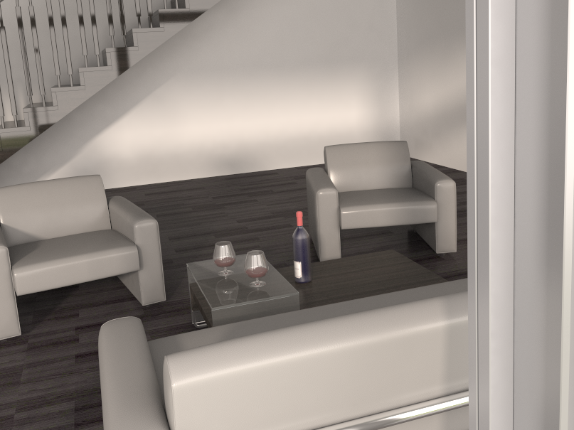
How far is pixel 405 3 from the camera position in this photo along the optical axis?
7.82 m

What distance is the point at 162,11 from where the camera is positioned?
20.5 feet

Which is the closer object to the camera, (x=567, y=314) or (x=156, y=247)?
(x=567, y=314)

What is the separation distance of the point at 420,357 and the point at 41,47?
6.42 meters

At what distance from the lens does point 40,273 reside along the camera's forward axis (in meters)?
3.32

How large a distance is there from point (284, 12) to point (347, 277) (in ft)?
17.0

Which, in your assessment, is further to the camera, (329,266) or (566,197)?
(329,266)

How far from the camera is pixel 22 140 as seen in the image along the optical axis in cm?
613

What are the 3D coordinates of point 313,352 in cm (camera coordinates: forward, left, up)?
(157, -6, -34)

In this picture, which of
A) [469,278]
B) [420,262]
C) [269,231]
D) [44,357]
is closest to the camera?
[469,278]

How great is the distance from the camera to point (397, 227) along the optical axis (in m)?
5.06

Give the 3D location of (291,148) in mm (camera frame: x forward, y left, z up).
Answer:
(8048, -64, 859)

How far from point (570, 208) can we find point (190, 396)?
938mm

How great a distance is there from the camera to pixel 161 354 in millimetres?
2209

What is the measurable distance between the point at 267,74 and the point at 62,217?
14.2 ft

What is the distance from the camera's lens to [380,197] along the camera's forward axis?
4299 mm

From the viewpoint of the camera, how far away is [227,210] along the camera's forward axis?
19.8ft

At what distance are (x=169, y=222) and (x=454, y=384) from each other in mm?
4212

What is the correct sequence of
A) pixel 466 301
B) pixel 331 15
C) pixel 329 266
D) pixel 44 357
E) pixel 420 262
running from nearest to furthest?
1. pixel 466 301
2. pixel 44 357
3. pixel 329 266
4. pixel 420 262
5. pixel 331 15

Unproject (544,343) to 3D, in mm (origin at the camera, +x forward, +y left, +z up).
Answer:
(1152, -468, -233)

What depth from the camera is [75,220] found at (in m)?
4.00

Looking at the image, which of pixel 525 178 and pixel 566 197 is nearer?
pixel 566 197

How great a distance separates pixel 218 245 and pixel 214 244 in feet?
6.04
